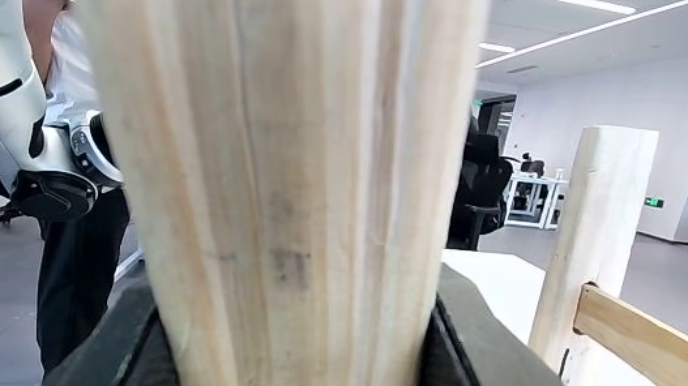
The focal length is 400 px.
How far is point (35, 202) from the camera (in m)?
0.393
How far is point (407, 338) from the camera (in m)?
0.065
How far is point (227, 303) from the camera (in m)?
0.061
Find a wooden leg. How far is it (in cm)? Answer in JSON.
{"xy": [614, 158], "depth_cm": 21.1}
